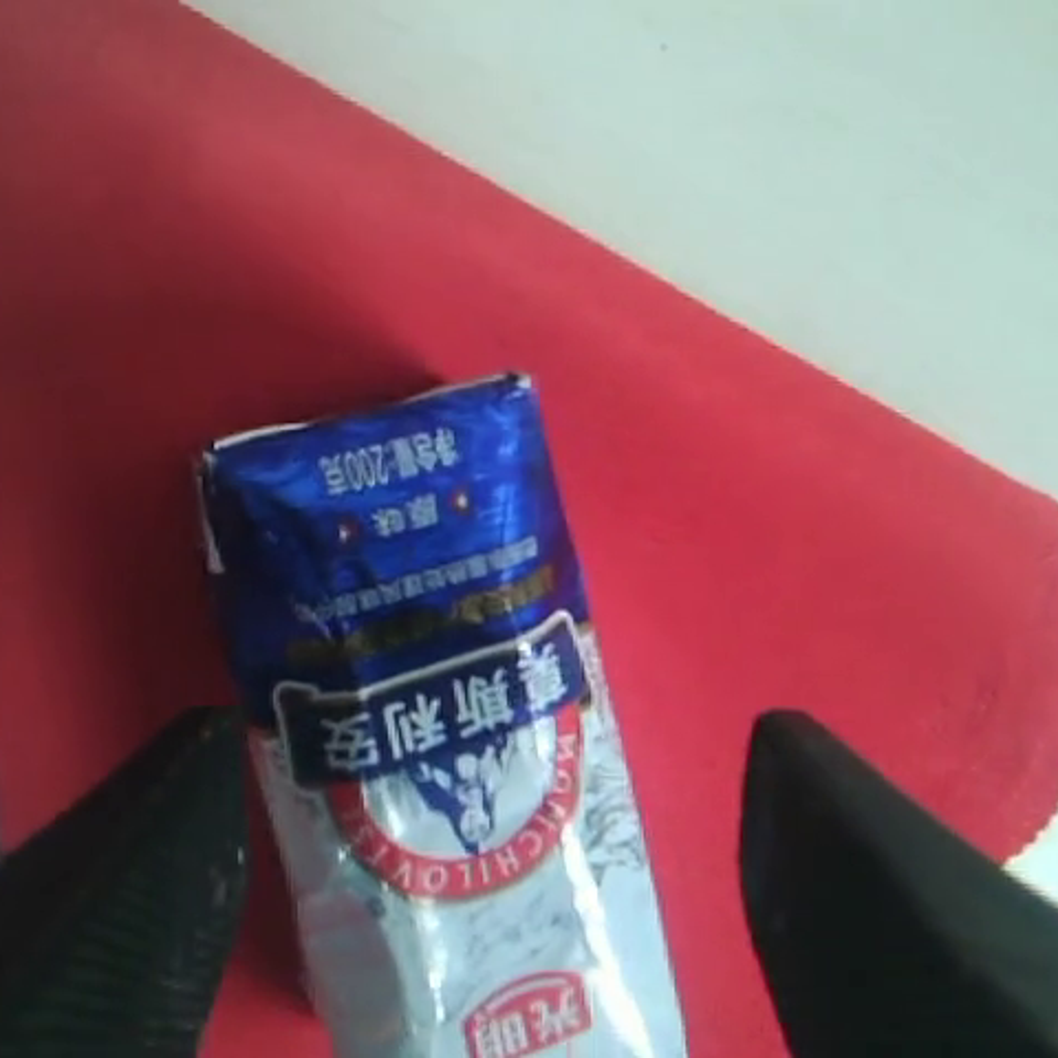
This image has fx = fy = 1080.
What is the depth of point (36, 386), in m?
0.164
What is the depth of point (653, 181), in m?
0.201
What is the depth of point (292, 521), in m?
0.135
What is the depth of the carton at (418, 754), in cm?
14.7
